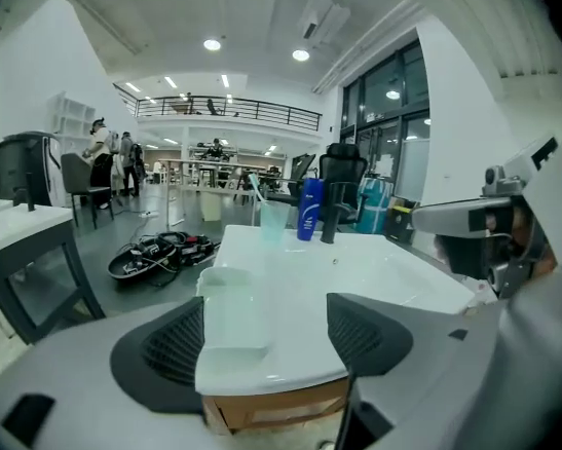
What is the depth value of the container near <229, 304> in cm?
18 cm
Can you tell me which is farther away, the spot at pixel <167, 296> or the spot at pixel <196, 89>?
the spot at pixel <196, 89>
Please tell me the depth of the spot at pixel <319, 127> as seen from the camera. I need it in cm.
523 cm
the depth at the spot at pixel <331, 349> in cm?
15 cm
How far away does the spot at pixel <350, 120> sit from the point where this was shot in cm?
410 cm
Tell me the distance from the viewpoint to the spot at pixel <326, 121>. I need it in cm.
485 cm
